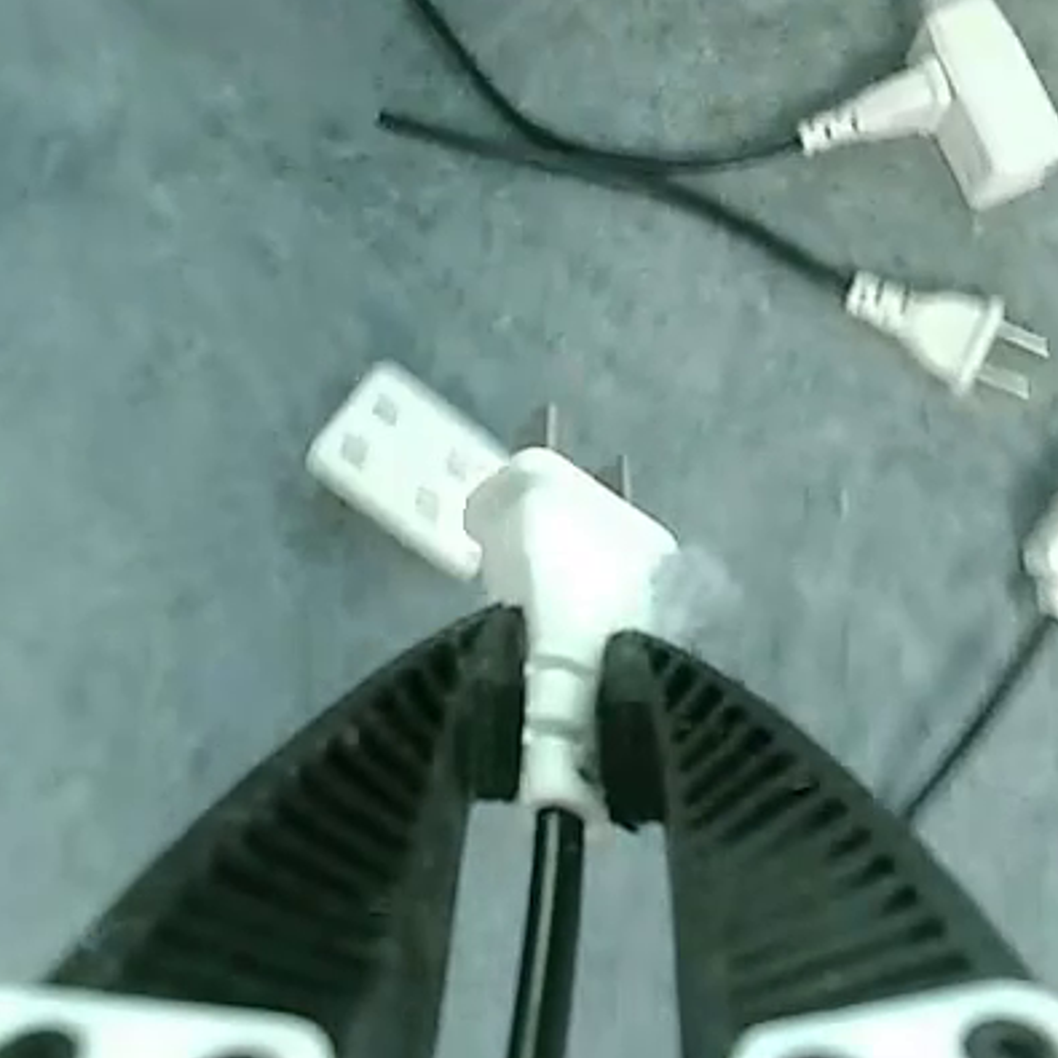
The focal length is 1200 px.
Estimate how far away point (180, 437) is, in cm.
29.9
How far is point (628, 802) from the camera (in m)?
0.117
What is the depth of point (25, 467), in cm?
29.5
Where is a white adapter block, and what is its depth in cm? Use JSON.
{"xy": [984, 103], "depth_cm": 30.3}
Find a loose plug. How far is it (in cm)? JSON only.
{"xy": [938, 330], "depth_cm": 31.0}
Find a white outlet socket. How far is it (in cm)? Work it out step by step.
Pixel: (381, 459)
Opposite edges: (380, 525), (462, 415)
Size in the image = √((462 − 380)² + (525 − 415)²) = 137 px
True size ≈ 3.2 cm
Depth = focal length × true size ÷ size in the image = 1200 × 3.2 ÷ 137 = 28.0 cm
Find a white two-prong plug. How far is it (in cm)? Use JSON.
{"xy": [566, 545], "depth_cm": 14.1}
